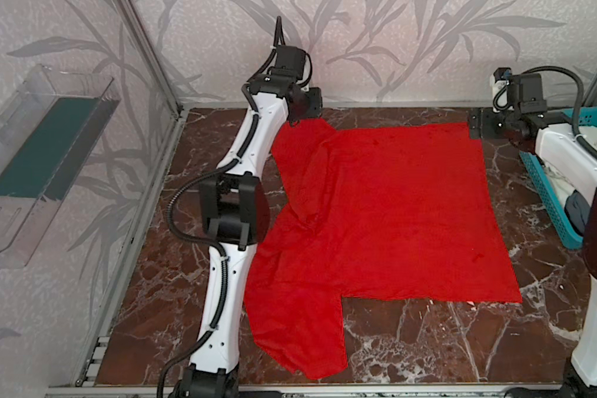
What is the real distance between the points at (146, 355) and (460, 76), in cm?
99.2
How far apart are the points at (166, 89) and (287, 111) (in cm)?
57.7
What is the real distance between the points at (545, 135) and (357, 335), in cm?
51.2
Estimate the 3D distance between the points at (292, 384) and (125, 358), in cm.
32.2
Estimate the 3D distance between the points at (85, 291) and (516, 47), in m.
1.156
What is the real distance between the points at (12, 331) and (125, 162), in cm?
43.0
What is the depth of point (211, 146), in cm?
115.0
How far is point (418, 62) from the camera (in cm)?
118.7
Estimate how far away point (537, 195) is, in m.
1.045
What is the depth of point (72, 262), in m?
0.856
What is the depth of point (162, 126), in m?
1.238
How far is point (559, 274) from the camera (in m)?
0.923
